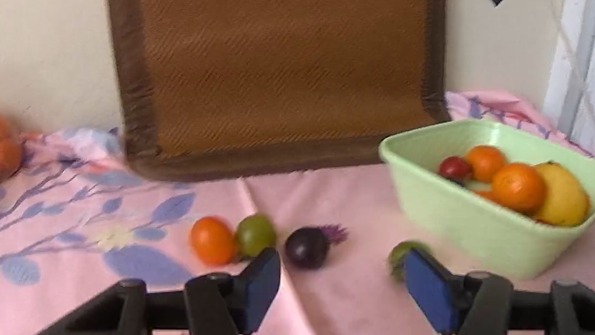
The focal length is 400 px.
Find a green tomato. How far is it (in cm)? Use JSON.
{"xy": [253, 234], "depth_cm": 24.3}
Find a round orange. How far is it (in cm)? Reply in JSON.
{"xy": [518, 188], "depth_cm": 25.1}
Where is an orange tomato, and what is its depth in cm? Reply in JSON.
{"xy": [212, 243], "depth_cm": 23.1}
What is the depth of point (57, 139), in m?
0.352
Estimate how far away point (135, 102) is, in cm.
38.7
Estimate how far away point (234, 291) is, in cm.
9.7
